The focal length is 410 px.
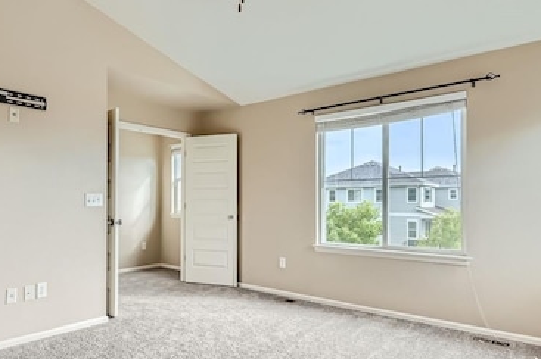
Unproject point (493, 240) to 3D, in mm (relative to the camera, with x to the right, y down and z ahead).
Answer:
(1827, 516, 3542)

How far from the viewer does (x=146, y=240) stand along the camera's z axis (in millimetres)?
6791

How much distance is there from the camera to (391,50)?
12.5ft

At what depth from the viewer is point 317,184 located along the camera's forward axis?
4.67 m

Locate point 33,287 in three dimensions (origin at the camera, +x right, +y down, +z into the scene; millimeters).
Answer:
(-1967, 897, 3216)

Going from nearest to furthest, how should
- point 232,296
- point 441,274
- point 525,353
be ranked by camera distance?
point 525,353
point 441,274
point 232,296

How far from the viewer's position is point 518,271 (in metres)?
3.43

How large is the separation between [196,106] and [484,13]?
3.42m

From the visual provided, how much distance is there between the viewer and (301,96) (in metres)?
4.84

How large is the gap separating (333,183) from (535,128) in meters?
1.88

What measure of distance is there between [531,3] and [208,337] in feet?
11.3

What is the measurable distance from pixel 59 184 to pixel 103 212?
0.49 meters

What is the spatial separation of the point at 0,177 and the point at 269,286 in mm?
3141

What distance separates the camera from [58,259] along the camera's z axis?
3.40 metres

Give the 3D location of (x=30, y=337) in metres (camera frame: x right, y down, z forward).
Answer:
(-1.97, 1.30, 3.16)

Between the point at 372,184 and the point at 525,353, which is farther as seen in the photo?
the point at 372,184

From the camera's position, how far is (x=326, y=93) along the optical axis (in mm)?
4634

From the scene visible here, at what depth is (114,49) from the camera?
3.88 meters

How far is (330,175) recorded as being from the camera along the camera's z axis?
15.2ft

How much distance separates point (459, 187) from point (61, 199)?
348 cm

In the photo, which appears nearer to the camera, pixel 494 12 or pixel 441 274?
pixel 494 12

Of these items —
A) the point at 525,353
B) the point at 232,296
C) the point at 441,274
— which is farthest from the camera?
the point at 232,296

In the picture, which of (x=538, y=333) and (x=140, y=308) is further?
(x=140, y=308)
